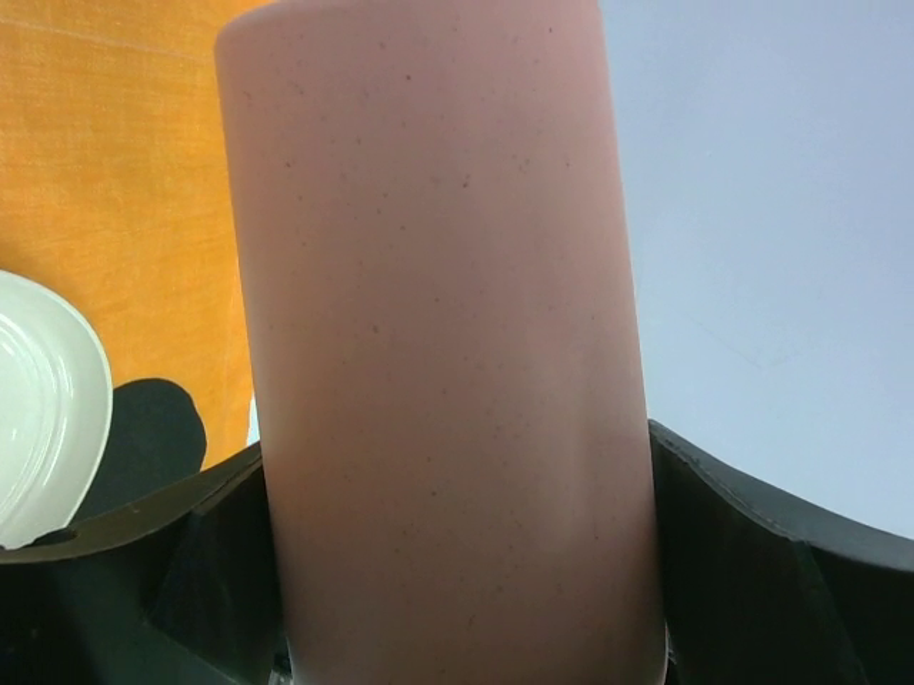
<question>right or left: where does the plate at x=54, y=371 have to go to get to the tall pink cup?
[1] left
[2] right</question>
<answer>2</answer>
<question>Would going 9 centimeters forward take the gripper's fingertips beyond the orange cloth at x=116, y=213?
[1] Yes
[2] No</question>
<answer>2</answer>
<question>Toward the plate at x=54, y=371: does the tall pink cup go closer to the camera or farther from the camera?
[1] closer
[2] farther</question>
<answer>2</answer>
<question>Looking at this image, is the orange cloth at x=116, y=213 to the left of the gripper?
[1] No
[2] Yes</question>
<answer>2</answer>
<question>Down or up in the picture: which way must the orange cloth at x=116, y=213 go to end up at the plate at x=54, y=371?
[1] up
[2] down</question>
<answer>2</answer>
